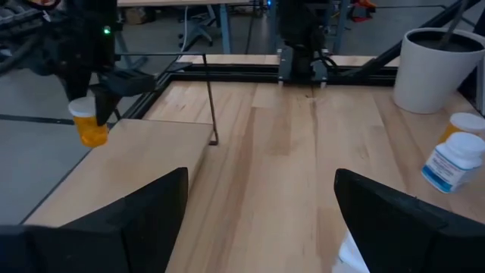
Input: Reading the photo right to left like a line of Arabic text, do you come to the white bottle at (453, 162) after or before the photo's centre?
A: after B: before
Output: B: before
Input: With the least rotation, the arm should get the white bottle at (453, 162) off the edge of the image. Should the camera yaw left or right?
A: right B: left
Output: B: left
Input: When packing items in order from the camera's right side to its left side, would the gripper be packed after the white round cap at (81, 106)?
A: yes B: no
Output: B: no
